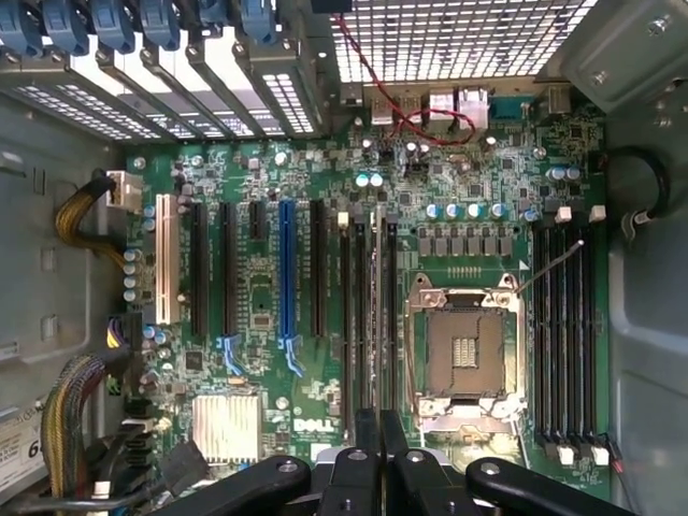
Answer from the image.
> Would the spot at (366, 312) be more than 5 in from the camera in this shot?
yes
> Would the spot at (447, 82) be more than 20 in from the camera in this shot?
no
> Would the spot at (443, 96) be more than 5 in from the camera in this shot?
yes
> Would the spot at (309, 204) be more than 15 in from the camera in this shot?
no
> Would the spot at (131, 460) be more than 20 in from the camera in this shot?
no
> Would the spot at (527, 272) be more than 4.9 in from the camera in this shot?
yes
